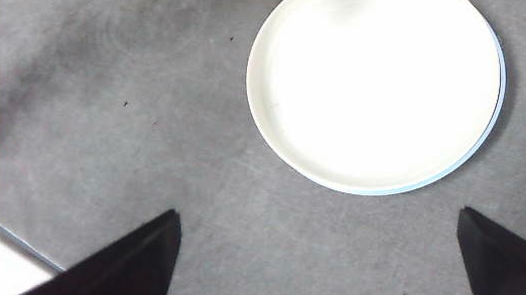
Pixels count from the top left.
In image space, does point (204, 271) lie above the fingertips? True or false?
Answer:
False
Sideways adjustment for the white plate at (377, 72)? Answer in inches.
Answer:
Right 2.0 in
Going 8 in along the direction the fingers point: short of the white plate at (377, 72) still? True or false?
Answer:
True
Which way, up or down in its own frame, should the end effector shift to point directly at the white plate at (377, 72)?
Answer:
Down
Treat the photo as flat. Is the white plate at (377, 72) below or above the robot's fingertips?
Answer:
Above
